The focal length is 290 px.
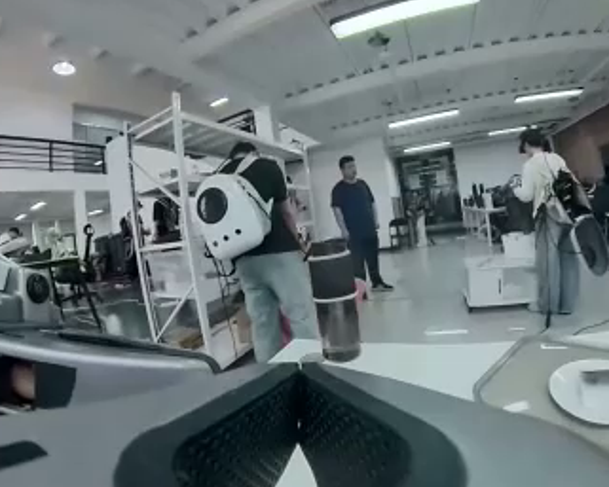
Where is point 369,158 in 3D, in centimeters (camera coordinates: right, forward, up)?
(125.1, 531.7, 164.5)

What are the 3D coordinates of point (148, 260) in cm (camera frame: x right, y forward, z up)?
(-120.2, 206.5, -14.3)

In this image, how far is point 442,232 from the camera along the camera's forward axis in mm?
5463

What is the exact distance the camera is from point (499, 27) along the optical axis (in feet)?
7.75

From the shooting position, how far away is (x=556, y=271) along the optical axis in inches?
71.45

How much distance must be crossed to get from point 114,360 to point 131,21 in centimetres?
278.4

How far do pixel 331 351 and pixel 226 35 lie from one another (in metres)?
2.59

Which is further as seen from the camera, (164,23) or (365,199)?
(365,199)

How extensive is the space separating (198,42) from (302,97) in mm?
1949

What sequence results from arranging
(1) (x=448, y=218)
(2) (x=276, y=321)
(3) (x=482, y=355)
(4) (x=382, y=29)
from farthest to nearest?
(1) (x=448, y=218)
(4) (x=382, y=29)
(2) (x=276, y=321)
(3) (x=482, y=355)

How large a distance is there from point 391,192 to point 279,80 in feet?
9.70

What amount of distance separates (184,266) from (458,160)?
558.5cm

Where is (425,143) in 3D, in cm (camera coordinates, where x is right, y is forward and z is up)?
(239.9, 519.2, 196.0)

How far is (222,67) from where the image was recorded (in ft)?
9.15

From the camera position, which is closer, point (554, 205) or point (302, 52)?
point (554, 205)

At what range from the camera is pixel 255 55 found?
9.015 feet

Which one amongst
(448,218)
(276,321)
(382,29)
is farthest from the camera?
(448,218)

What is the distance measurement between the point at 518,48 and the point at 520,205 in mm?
2270

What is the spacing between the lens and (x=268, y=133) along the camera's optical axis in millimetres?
3613

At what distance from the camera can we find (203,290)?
1.80 metres

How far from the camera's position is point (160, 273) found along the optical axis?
203.5 cm

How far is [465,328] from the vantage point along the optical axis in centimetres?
213.2

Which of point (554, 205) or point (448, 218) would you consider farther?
point (448, 218)
